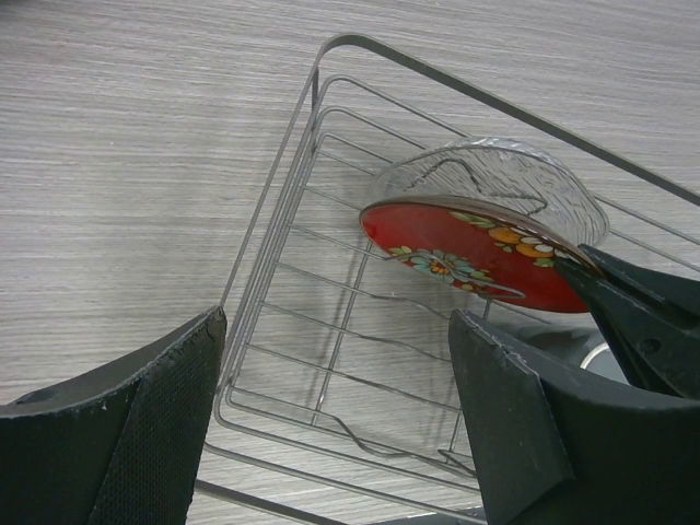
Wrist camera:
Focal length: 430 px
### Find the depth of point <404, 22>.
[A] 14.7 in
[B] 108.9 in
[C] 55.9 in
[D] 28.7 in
[A] 14.7 in

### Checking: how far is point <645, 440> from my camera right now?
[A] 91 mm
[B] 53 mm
[B] 53 mm

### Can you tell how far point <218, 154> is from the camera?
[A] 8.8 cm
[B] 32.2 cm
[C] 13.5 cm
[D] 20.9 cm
[B] 32.2 cm

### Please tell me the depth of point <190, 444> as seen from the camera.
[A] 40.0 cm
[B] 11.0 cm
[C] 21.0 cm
[B] 11.0 cm

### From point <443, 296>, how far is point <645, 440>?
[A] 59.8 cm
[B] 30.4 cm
[B] 30.4 cm

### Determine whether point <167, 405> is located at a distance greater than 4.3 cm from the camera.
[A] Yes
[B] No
[A] Yes

